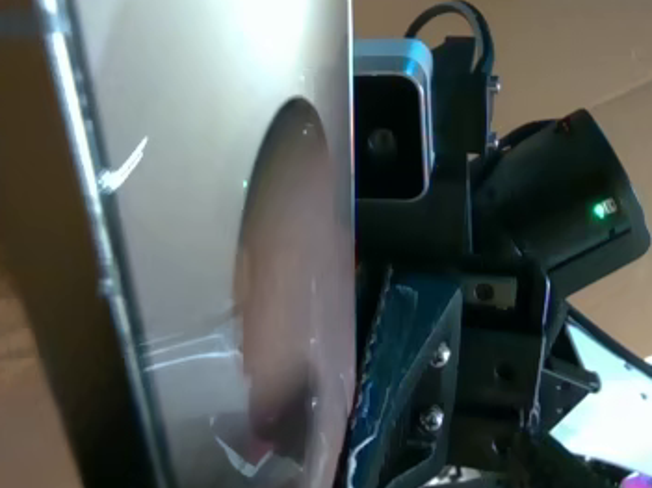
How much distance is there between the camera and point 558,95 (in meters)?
0.895

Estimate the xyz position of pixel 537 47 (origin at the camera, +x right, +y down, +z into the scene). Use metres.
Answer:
(0.320, -0.296, 0.887)

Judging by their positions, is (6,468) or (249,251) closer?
(249,251)

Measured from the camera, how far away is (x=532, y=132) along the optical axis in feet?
0.831

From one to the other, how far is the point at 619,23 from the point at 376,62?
2.777ft

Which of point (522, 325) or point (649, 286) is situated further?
point (649, 286)

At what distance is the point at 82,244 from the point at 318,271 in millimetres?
56

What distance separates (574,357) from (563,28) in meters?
0.728

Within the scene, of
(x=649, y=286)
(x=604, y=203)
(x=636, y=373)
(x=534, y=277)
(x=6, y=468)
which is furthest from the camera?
(x=649, y=286)

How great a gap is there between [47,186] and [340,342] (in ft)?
0.271

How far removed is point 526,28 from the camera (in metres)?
0.885

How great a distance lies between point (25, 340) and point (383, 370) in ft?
1.227

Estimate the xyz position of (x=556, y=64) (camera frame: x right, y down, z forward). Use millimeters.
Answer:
(347, -271, 885)

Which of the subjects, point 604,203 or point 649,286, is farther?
point 649,286

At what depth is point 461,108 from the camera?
0.172 metres

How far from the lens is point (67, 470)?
42.5cm

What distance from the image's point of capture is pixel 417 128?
6.36 inches

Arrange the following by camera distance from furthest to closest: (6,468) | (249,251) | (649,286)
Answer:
(649,286)
(6,468)
(249,251)

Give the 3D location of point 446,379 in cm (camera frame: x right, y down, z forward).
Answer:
(3.5, 3.9, 17.2)

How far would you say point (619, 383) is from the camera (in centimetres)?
29.6

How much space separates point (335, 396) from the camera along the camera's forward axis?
0.121 meters

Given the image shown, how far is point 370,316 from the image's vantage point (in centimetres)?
16.5
